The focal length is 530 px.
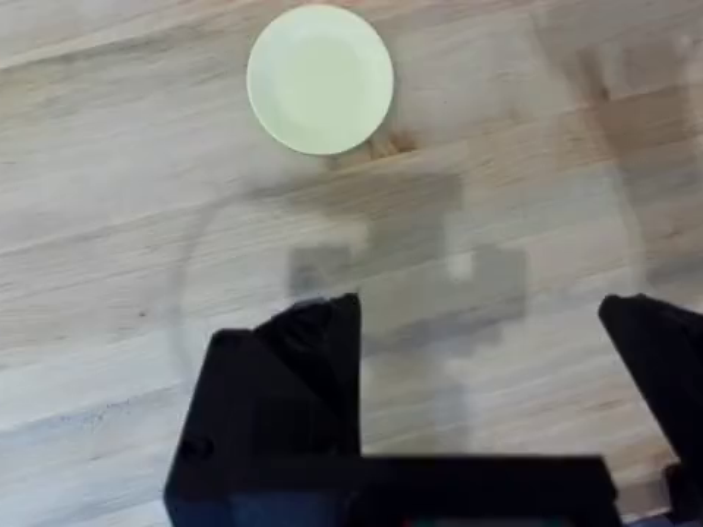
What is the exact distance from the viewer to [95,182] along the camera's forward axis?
0.429 meters

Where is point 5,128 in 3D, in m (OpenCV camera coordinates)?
(-0.272, -0.106, 0.424)

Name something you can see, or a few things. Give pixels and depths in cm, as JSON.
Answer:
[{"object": "pale yellow plate", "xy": [321, 76], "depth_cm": 42.5}]

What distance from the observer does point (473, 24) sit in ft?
1.406

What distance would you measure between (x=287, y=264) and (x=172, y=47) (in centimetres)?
19.3

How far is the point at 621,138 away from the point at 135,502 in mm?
507

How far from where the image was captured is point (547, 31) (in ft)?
1.413

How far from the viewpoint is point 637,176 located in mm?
441

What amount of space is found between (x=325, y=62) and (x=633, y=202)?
279mm

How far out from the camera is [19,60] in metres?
0.421

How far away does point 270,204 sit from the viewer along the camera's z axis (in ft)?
1.425

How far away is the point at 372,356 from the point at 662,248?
26.1 cm

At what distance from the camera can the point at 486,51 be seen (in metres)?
0.430

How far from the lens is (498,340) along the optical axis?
0.448 metres

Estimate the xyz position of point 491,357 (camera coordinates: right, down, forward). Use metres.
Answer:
(0.119, 0.080, 0.449)
